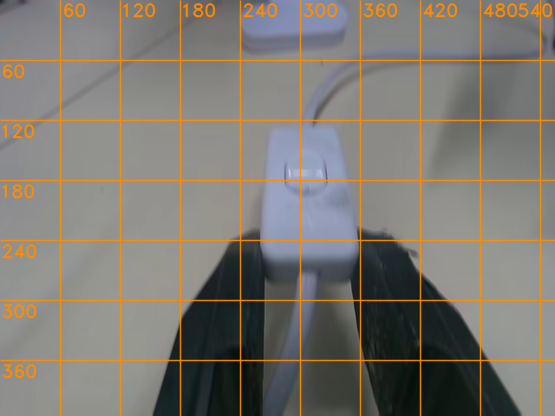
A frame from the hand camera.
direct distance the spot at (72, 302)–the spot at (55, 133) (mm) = 113
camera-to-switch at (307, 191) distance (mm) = 91
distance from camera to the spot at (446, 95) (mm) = 190
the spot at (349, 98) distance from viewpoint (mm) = 191
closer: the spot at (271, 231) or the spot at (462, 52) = spot at (271, 231)
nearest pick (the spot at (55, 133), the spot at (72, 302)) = spot at (72, 302)
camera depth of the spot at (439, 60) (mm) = 211
